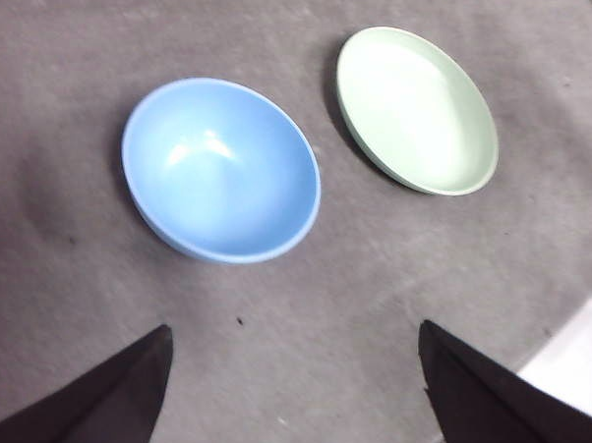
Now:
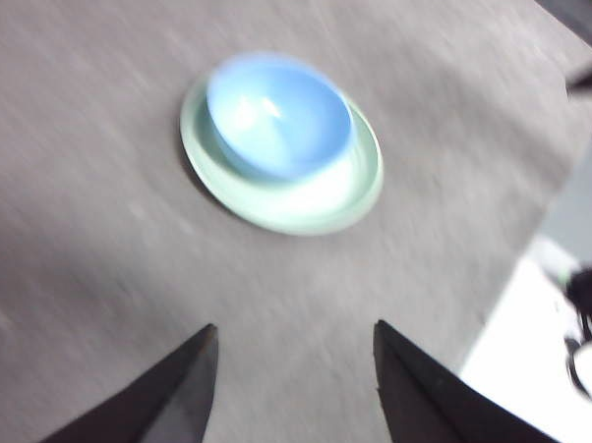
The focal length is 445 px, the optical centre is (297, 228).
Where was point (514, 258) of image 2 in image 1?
[586, 293]
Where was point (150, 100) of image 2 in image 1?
[309, 31]
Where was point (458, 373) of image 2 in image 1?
[521, 373]
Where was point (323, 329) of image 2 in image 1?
[410, 281]
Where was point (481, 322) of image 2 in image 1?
[547, 334]
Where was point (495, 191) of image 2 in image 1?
[581, 227]
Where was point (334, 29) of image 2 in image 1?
[474, 36]
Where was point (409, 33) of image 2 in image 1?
[536, 65]
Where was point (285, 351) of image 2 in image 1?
[374, 285]
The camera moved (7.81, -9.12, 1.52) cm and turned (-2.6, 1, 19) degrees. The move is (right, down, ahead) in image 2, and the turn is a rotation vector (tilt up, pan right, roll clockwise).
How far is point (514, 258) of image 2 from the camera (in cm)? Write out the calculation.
In image 1: (586, 293)
Lens distortion: small
With the camera's turn undone = (586, 293) rotated by (2.6, -1, -19) degrees = (577, 177)
Disparity in y = 177 - 258 = -81 px
Pixels from centre = 177 - 228 = -51 px
Depth = (focal length × move down - pixels from centre × move ahead) / disparity = (445 × (-9.12) - (-51) × 1.52) / (-81) = (-4058.4 - (-77.52)) / (-81) = -3980.88 / (-81) = 49.1 cm
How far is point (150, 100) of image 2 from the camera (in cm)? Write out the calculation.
In image 1: (309, 31)
Lens distortion: small
With the camera's turn undone = (309, 31) rotated by (2.6, -1, -19) degrees = (232, 15)
Disparity in y = 15 - 100 = -85 px
Pixels from centre = 15 - 228 = -213 px
Depth = (focal length × move down - pixels from centre × move ahead) / disparity = (445 × (-9.12) - (-213) × 1.52) / (-85) = (-4058.4 - (-323.76)) / (-85) = -3734.64 / (-85) = 43.9 cm
